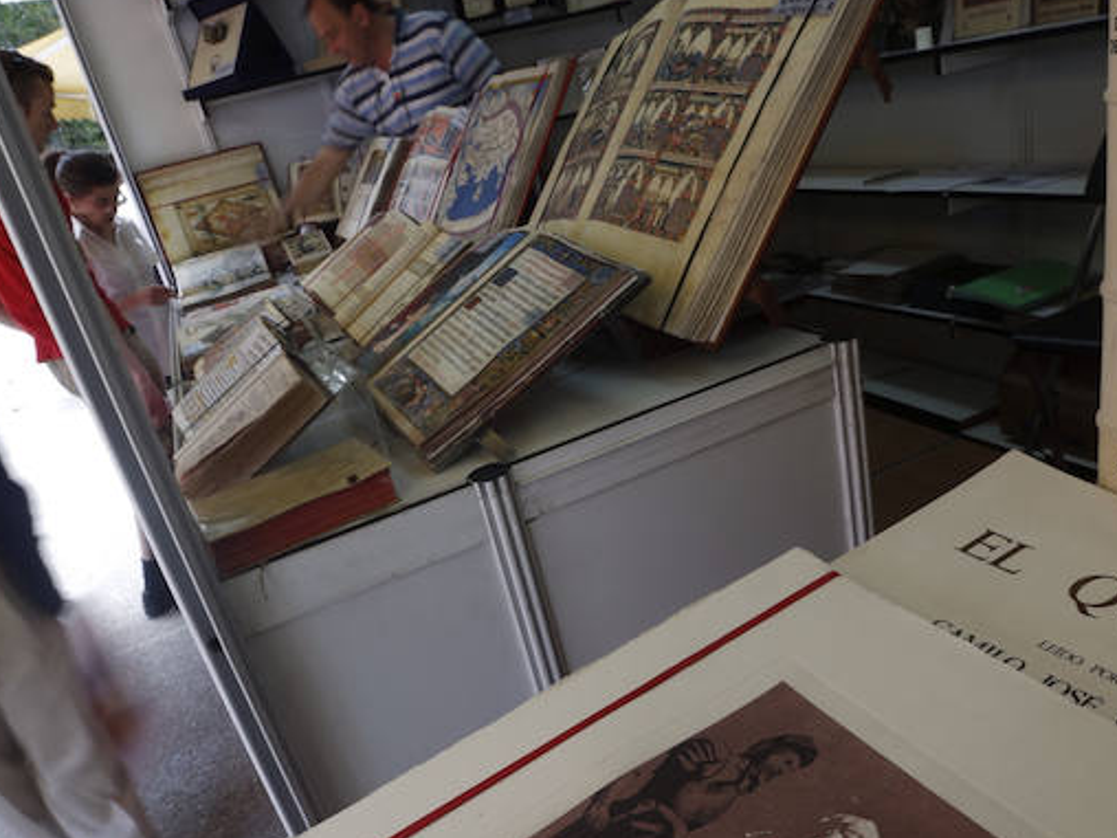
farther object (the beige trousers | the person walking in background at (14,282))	the person walking in background
